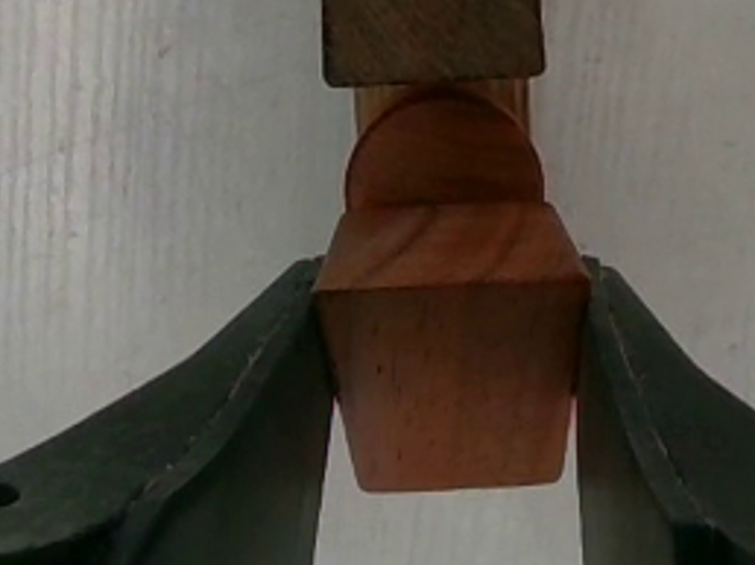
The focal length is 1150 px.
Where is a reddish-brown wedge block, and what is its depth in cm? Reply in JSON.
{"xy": [452, 305], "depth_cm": 13.2}
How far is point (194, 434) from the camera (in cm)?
8.7
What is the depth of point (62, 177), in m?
0.236
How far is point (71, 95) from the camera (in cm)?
23.4
